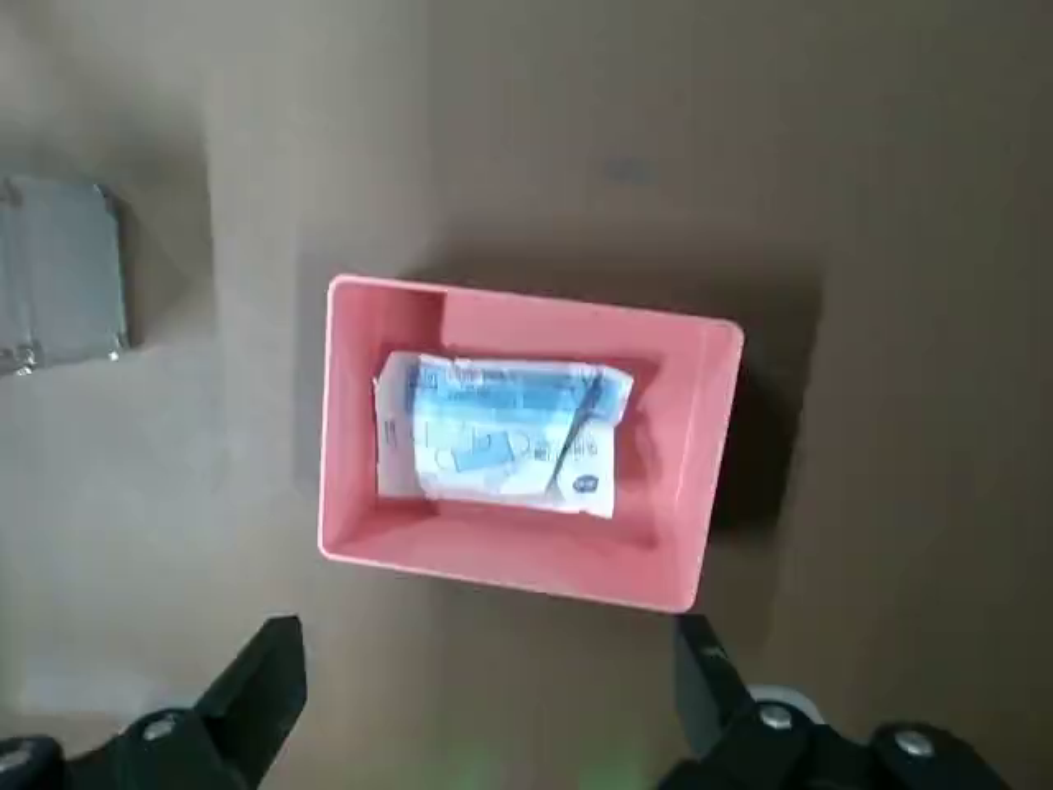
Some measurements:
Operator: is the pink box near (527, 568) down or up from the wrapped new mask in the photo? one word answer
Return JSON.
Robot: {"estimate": "down"}
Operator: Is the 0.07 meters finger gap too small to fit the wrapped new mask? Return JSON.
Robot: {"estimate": true}
